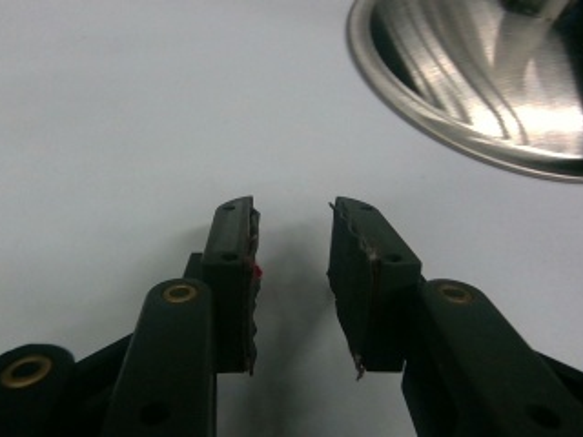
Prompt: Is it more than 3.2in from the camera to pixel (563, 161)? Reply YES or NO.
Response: YES

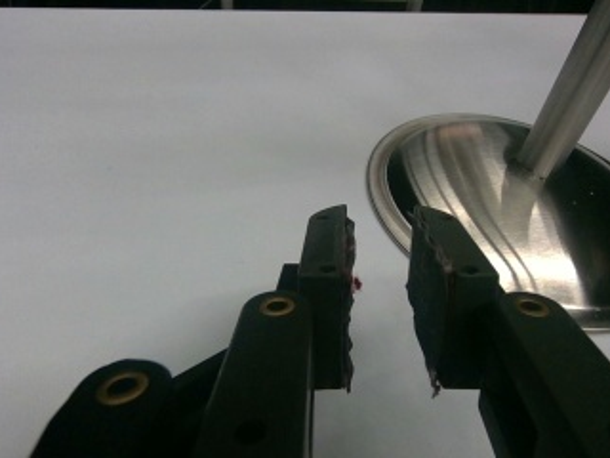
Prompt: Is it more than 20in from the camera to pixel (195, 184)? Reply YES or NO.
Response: NO

